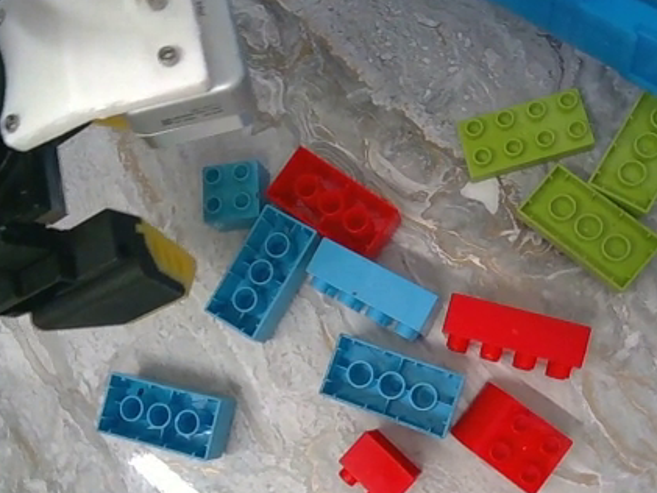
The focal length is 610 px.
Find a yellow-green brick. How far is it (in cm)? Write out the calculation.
Location: (525, 134)
Endpoints: (463, 153), (587, 116)
Apparent size = sqrt((587 - 463)^2 + (153 - 116)^2) = 129 px
Physical size ≈ 6.4 cm
Distance = focal length * physical size / apparent size = 610 * 6.4 / 129 = 30.3 cm
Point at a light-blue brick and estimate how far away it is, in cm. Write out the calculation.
Location: (400, 305)
Endpoints: (311, 259), (431, 322)
Apparent size = sqrt((431 - 311)^2 + (322 - 259)^2) = 136 px
Physical size ≈ 6.6 cm
Distance = focal length * physical size / apparent size = 610 * 6.6 / 136 = 29.6 cm
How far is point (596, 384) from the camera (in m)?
0.295
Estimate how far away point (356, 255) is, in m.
0.293
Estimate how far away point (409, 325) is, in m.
0.284
